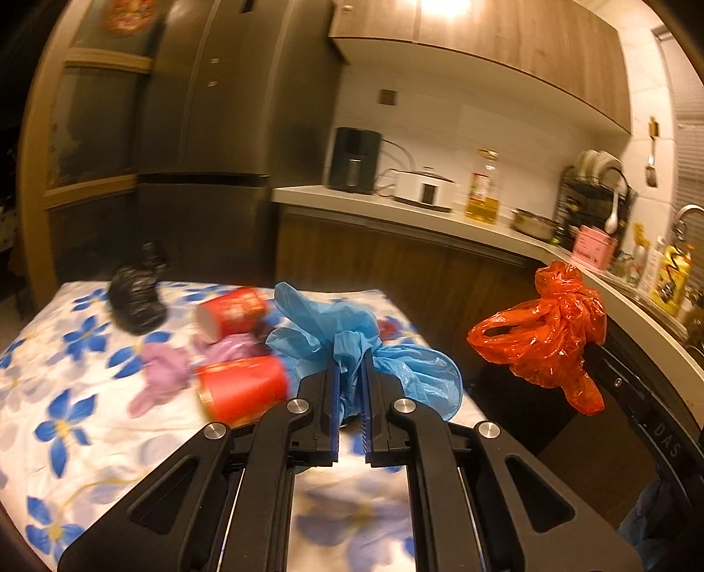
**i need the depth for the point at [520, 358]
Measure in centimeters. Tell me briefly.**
Its depth is about 13.1 centimetres.

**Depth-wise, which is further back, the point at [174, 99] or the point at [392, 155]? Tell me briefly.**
The point at [392, 155] sits farther back.

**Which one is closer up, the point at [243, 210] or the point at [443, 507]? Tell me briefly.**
Going with the point at [443, 507].

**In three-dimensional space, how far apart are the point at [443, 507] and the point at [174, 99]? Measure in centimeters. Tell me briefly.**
Roughly 125.7 centimetres in a straight line.

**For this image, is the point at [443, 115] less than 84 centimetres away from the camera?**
no

